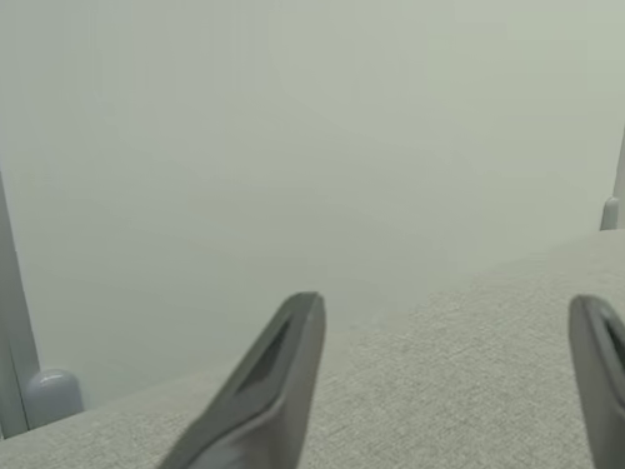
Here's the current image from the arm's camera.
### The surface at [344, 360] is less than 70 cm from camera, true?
Yep

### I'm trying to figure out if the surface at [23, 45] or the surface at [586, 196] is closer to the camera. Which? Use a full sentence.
Comparing how far the surface at [23, 45] and the surface at [586, 196] are from the camera, the nearer is the surface at [23, 45].

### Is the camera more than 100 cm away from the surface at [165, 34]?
Nope

